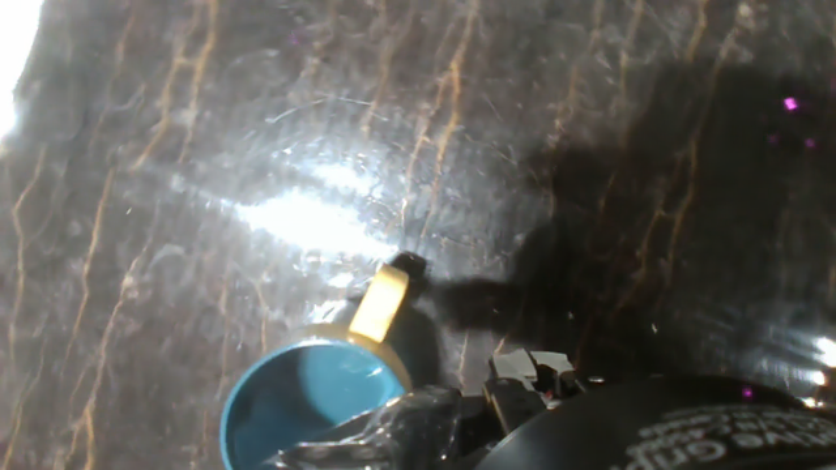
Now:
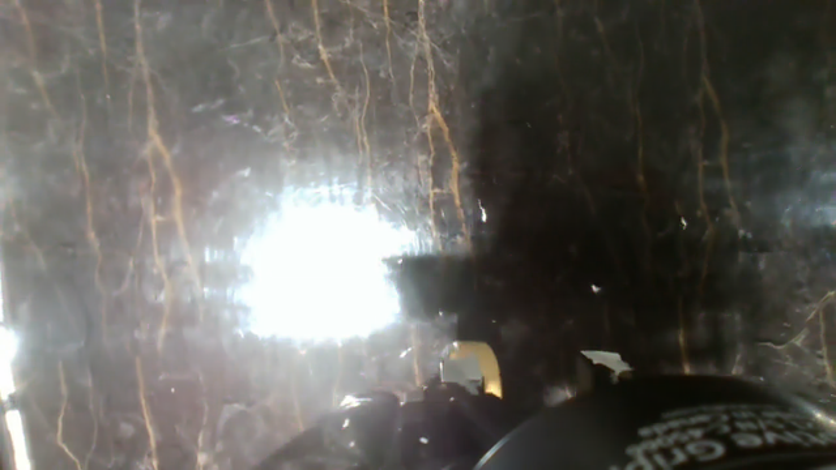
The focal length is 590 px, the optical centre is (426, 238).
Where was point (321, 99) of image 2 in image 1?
[364, 17]
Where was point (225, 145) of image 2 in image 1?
[265, 23]
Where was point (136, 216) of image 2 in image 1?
[164, 49]
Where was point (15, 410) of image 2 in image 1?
out of view
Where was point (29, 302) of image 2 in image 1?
[42, 84]
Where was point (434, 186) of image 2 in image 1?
[426, 134]
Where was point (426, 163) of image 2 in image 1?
[428, 112]
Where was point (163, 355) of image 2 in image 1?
[134, 177]
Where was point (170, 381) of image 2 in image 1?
[130, 202]
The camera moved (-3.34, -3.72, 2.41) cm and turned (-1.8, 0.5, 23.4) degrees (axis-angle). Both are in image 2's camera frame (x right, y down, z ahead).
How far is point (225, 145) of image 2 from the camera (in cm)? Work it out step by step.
In image 1: (265, 23)
Lens distortion: small
Corrected for the turn = (265, 23) rotated by (1.8, -0.5, -23.4) degrees = (181, 86)
Parallax in y = 86 − 145 = -59 px
Pixels from centre = 86 − 238 = -152 px
Depth = (focal length × move down − pixels from centre × move ahead) ÷ parallax = (590 × (-3.72) − (-152) × 2.41) ÷ (-59) = (-2194.8 − (-366.32)) ÷ (-59) = -1828.48 ÷ (-59) = 31.0 cm
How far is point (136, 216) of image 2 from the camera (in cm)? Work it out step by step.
In image 1: (164, 49)
Lens distortion: small
Corrected for the turn = (164, 49) rotated by (1.8, -0.5, -23.4) degrees = (98, 151)
Parallax in y = 151 − 216 = -65 px
Pixels from centre = 151 − 238 = -87 px
Depth = (focal length × move down − pixels from centre × move ahead) ÷ parallax = (590 × (-3.72) − (-87) × 2.41) ÷ (-65) = (-2194.8 − (-209.67)) ÷ (-65) = -1985.13 ÷ (-65) = 30.5 cm
